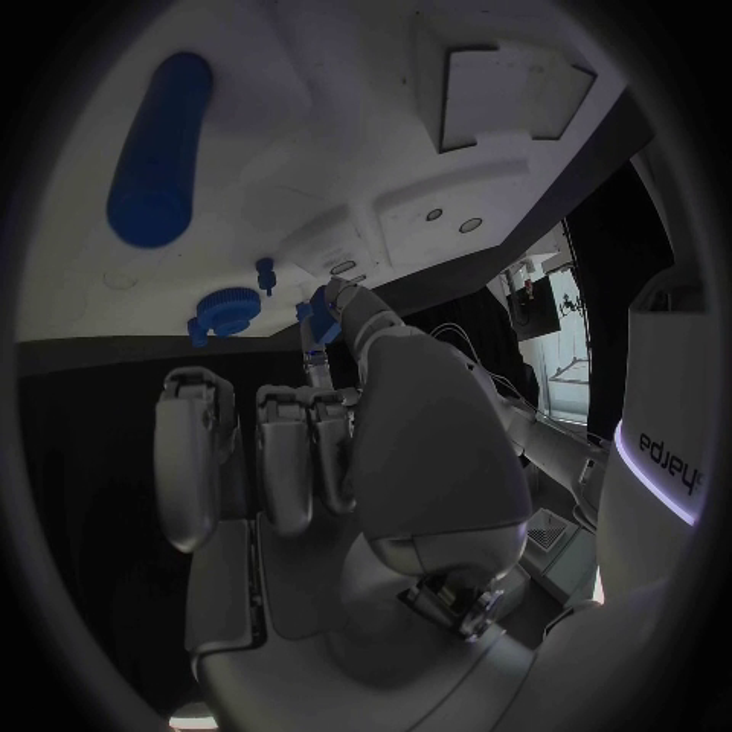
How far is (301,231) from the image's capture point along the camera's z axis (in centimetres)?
11.8

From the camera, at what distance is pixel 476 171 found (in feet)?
0.312

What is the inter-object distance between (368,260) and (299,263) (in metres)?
0.065

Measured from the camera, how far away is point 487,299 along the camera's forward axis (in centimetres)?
124.1

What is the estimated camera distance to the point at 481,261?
296 millimetres

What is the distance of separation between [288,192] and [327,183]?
2.0cm

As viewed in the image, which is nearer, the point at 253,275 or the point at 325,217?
the point at 325,217

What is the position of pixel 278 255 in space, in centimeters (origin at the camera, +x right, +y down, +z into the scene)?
(-6.1, -6.5, 13.6)

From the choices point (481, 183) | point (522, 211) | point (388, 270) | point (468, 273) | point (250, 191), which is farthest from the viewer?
point (468, 273)

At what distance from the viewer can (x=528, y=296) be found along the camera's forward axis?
1.194m

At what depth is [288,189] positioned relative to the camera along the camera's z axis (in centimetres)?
8.5

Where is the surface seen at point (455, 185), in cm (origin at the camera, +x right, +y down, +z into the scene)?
(6.0, -9.2, 10.3)

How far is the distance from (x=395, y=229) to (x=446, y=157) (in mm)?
59

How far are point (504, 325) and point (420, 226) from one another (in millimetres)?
1438

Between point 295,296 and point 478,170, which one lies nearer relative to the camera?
point 478,170

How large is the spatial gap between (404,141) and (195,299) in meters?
0.174

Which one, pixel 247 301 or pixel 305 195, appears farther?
pixel 247 301

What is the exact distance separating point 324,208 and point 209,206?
0.209ft

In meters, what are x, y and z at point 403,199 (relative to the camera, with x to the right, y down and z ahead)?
(0.027, -0.085, 0.112)

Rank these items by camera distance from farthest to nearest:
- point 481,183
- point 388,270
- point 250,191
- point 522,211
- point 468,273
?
point 468,273, point 388,270, point 522,211, point 481,183, point 250,191

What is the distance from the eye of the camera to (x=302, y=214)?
106 millimetres

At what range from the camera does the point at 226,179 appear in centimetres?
6.1

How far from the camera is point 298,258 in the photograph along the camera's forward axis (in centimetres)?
13.7
